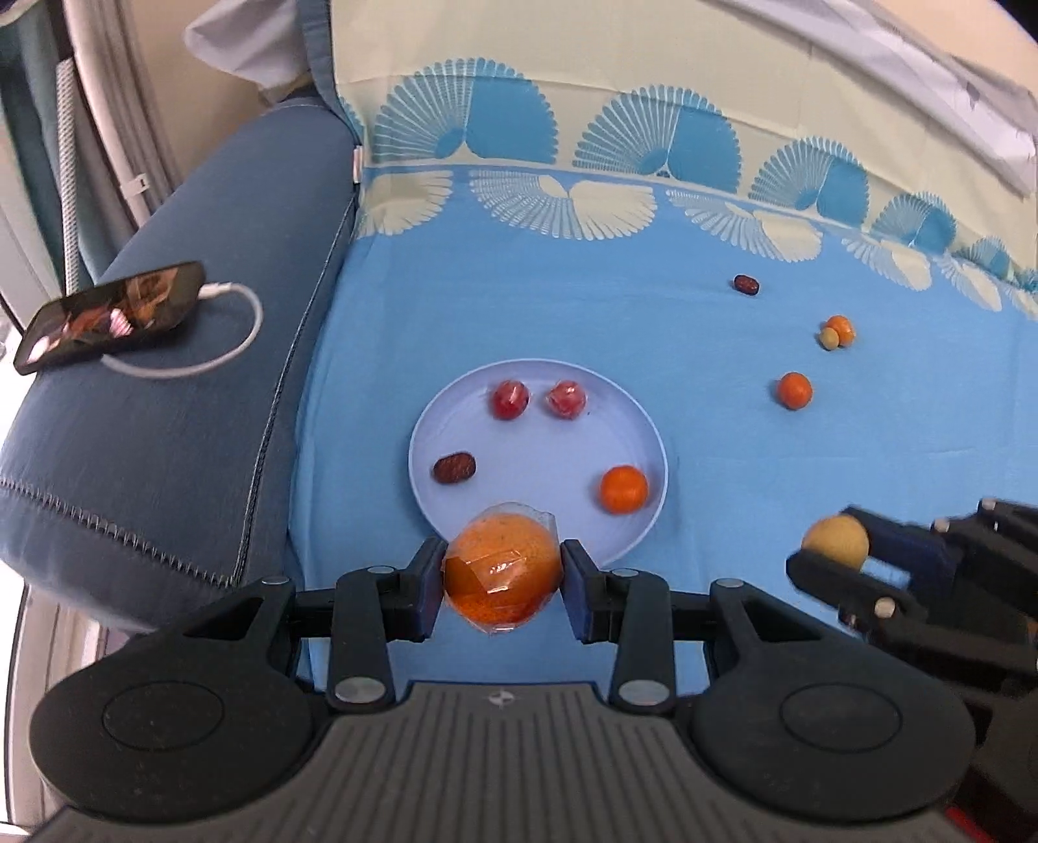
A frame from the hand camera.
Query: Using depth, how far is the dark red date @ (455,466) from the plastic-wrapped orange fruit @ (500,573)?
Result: 0.244 metres
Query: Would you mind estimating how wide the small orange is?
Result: 0.039 metres
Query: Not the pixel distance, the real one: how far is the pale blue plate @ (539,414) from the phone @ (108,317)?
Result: 0.355 metres
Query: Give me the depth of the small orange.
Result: 0.351 metres
